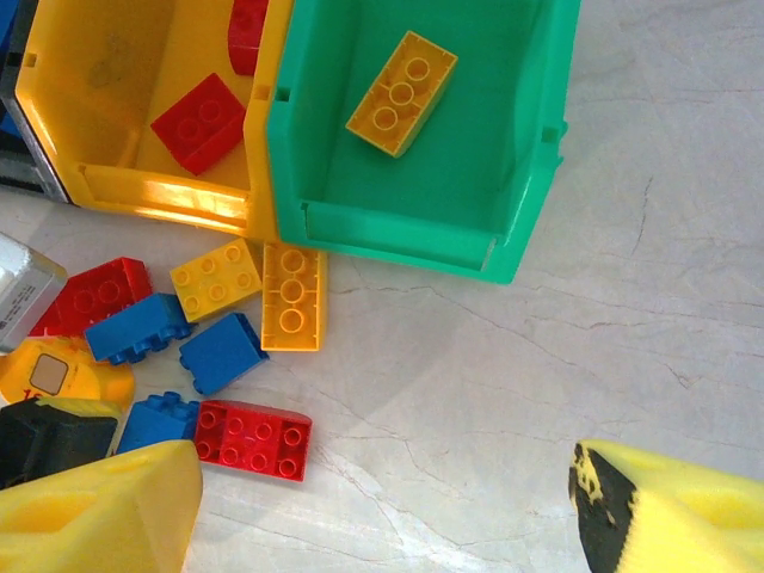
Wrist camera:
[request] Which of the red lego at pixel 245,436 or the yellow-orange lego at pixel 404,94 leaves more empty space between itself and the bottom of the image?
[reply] The yellow-orange lego.
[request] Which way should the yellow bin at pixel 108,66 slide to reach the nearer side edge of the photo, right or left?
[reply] Left.
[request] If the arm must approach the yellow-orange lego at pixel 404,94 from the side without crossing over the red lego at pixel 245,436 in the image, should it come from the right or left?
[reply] Right.
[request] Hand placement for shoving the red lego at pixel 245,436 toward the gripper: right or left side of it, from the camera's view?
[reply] Left.
